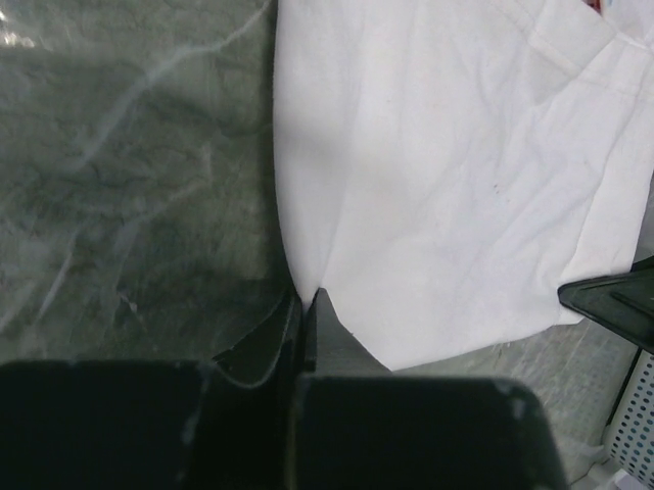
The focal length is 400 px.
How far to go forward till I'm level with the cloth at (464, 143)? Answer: 77 mm
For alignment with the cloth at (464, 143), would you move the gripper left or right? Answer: Right
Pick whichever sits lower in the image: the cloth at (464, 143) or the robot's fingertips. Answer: The robot's fingertips
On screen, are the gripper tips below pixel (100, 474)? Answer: No
